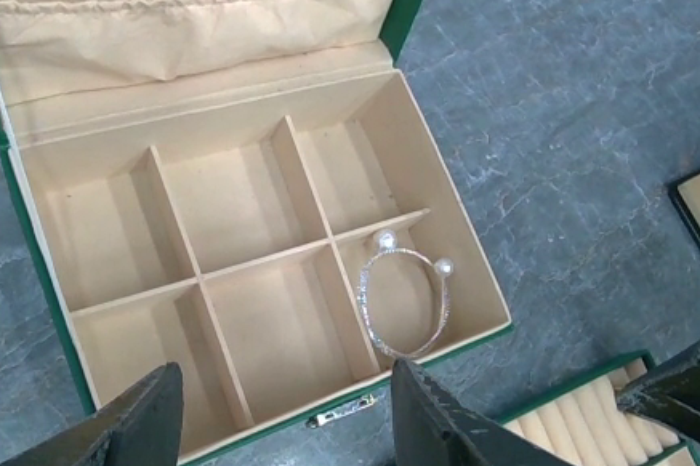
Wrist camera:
Is the green tan-lined jewelry box located at (213, 136) right of the gripper or left of it?
[1] left
[2] right

1

How much does the wrist need to advance for the fingertips to be even with the green tan-lined jewelry box located at (213, 136)?
[1] 0.223 metres
[2] 0.108 metres

1

